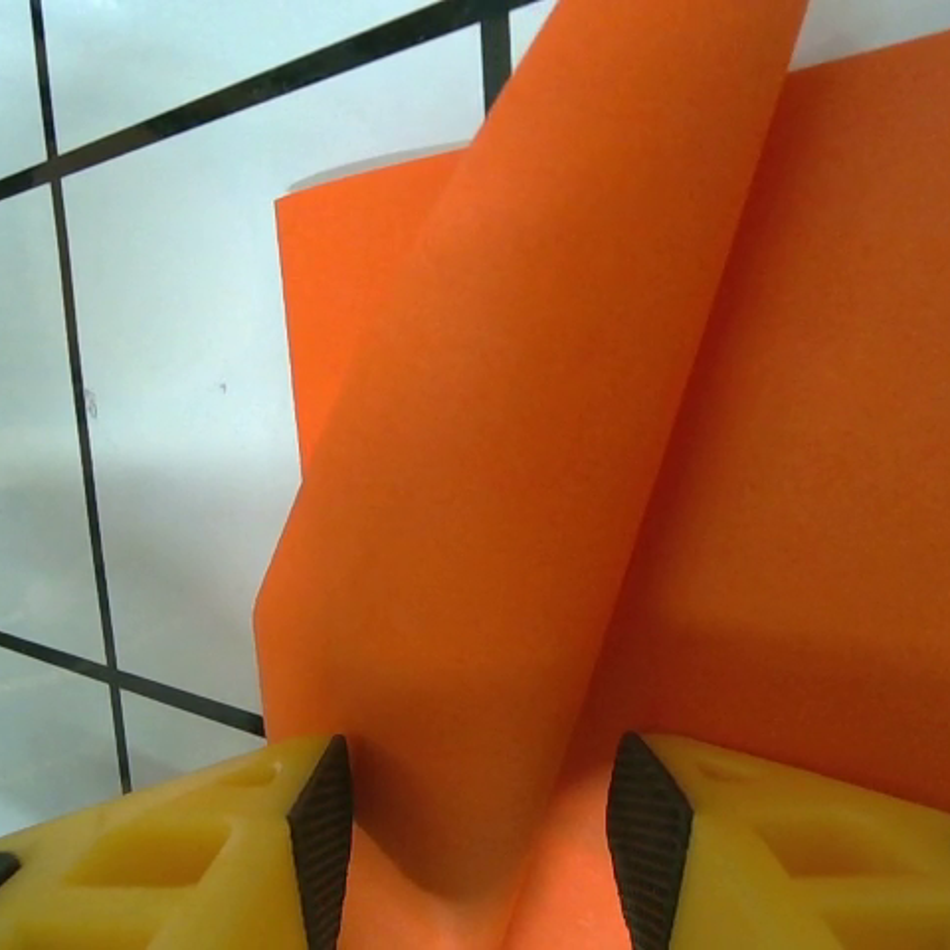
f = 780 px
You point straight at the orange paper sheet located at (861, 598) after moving 1.4 inches to the right and 1.1 inches up.
